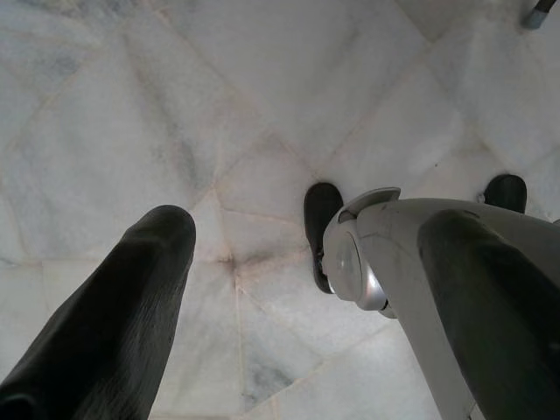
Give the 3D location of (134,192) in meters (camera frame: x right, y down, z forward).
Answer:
(-0.254, -0.030, 0.601)

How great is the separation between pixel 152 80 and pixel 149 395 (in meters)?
0.59

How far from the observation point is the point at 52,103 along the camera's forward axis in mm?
582

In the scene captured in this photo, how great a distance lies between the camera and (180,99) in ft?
1.89

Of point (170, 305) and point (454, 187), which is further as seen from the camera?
point (454, 187)

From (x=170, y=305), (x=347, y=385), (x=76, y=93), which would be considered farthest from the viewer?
(x=347, y=385)

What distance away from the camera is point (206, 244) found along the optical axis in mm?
610

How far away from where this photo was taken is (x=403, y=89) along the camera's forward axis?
0.57 meters

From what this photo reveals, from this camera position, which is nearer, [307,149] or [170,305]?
[170,305]

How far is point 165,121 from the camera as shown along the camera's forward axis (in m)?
0.58

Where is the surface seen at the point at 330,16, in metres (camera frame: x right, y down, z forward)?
(0.073, -0.305, 0.556)

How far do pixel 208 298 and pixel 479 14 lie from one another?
2.105ft

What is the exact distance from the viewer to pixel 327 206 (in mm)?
578

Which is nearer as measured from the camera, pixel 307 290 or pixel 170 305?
pixel 170 305

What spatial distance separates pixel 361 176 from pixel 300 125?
0.13 metres

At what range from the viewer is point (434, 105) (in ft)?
1.89

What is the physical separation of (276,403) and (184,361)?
0.18 m

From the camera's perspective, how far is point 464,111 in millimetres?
576

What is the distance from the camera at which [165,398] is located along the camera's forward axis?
2.133 ft

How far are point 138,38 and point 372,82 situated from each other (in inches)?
15.01

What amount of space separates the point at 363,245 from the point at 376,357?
1.477 feet

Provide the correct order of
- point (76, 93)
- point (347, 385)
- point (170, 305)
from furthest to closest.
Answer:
point (347, 385) → point (76, 93) → point (170, 305)

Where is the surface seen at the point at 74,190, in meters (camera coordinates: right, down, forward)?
(-0.358, -0.033, 0.602)
